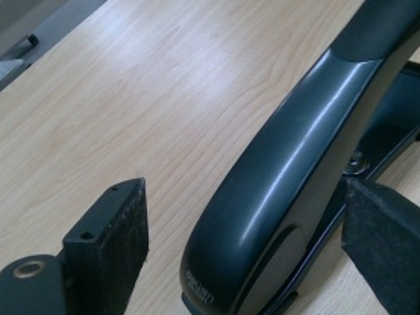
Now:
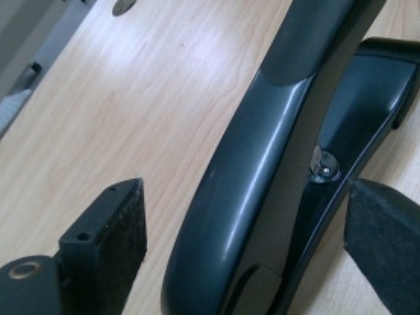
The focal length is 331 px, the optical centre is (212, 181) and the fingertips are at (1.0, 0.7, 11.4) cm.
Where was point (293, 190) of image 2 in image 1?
[339, 164]
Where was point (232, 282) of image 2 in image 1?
[271, 238]
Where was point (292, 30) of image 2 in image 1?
[369, 16]
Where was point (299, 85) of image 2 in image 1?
[369, 64]
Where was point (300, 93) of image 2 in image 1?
[369, 71]
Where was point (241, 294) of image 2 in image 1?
[276, 250]
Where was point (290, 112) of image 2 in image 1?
[357, 86]
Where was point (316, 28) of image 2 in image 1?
[392, 17]
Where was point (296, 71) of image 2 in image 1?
[369, 51]
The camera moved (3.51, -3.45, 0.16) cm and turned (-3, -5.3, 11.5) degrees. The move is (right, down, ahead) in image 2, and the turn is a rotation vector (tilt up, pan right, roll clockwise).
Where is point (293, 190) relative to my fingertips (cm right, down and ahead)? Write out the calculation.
In image 1: (339, 164)
Lens distortion: small
Corrected for the turn = (339, 164) rotated by (3, 5.3, -11.5) degrees = (368, 116)
Disparity in x = 368 - 293 = 75 px
Pixels from centre = 368 - 212 = 156 px
Depth = (focal length * move right - pixels from centre * move ahead) / disparity = (331 * 3.51 - 156 * 0.16) / 75 = (1161.81 - 24.96) / 75 = 1136.85 / 75 = 15.2 cm
Right of the camera = (x - centre x) * depth / focal length = (293 - 212) * 15.2 / 331 = 3.7 cm
Down from the camera = (y - centre y) * depth / focal length = (190 - 181) * 15.2 / 331 = 0.4 cm
Offset = (right, down, depth) - fingertips = (3.7, 0.4, 15.2) - (1.0, 0.7, 11.4) = (2.7, -0.3, 3.8) cm
If I closed now, would that point be between the fingertips? no
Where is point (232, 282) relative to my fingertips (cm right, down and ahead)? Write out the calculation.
In image 1: (271, 238)
Lens distortion: small
Corrected for the turn = (271, 238) rotated by (3, 5.3, -11.5) degrees = (311, 205)
Disparity in x = 311 - 232 = 79 px
Pixels from centre = 311 - 212 = 99 px
Depth = (focal length * move right - pixels from centre * move ahead) / disparity = (331 * 3.51 - 99 * 0.16) / 79 = (1161.81 - 15.84) / 79 = 1145.97 / 79 = 14.5 cm
Right of the camera = (x - centre x) * depth / focal length = (232 - 212) * 14.5 / 331 = 0.9 cm
Down from the camera = (y - centre y) * depth / focal length = (282 - 181) * 14.5 / 331 = 4.4 cm
Offset = (right, down, depth) - fingertips = (0.9, 4.4, 14.5) - (1.0, 0.7, 11.4) = (-0.1, 3.7, 3.1) cm
If I closed now, would that point be between the fingertips? no
